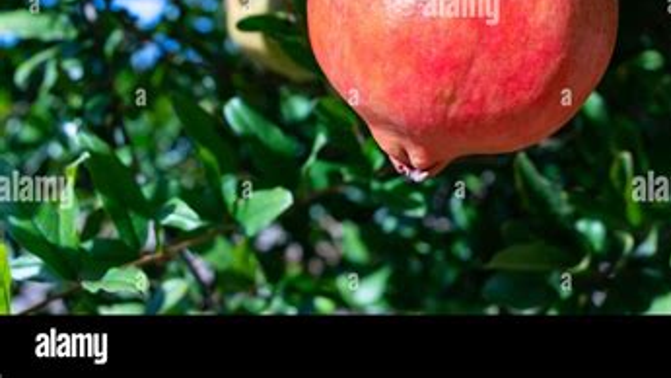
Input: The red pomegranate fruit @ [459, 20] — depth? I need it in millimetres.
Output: 525 mm
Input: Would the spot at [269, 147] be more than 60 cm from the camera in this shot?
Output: yes
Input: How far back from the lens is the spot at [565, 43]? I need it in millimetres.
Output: 532 mm
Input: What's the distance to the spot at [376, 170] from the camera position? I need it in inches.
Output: 30.0 in
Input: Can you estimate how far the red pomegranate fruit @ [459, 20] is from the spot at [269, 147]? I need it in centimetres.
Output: 26.3 cm
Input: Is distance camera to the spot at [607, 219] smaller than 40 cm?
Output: no
